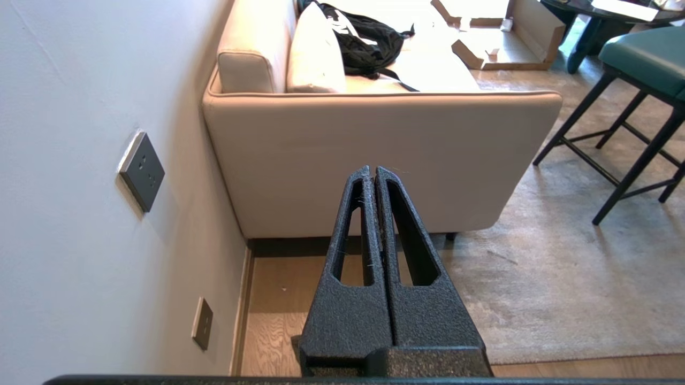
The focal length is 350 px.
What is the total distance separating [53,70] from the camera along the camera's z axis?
12.82 inches

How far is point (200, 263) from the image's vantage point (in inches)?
28.78

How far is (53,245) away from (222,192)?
23.29 inches

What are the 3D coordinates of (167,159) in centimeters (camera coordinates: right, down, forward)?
(-29.2, -6.4, 58.0)

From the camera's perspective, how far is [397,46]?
137.8 centimetres

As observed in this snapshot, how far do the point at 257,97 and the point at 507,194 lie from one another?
76.3cm

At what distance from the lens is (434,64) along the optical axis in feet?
4.521

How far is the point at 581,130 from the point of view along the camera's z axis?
1797mm

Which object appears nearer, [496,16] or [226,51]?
[226,51]

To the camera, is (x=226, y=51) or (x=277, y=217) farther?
(x=277, y=217)

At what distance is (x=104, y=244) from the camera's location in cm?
39.8

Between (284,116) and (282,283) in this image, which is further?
(282,283)

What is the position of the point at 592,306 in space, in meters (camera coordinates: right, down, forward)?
(0.839, 0.364, 1.168)

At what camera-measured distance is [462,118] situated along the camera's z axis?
817 millimetres

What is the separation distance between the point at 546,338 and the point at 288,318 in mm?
818

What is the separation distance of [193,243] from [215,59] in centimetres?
45.8

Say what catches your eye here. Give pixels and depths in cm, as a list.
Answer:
- sofa (375, 154): 88.4 cm

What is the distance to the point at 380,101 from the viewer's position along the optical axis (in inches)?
30.45
